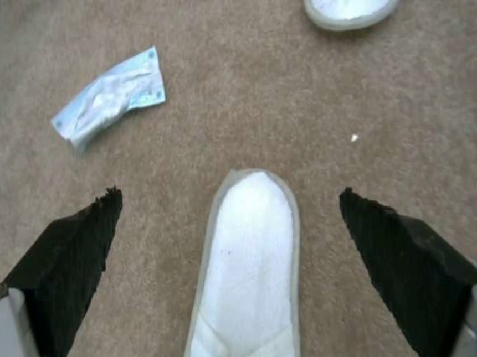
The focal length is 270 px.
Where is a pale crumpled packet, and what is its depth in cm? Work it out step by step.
Location: (108, 101)
Opposite edges: (56, 131), (160, 72)
Apparent size = √((160 − 56)² + (131 − 72)²) = 120 px
True size ≈ 16.1 cm
Distance from the camera = focal length × true size ÷ apparent size = 270 × 16.1 ÷ 120 = 36.2 cm
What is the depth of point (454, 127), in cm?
26.2
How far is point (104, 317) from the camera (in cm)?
28.4
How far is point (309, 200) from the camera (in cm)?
27.3
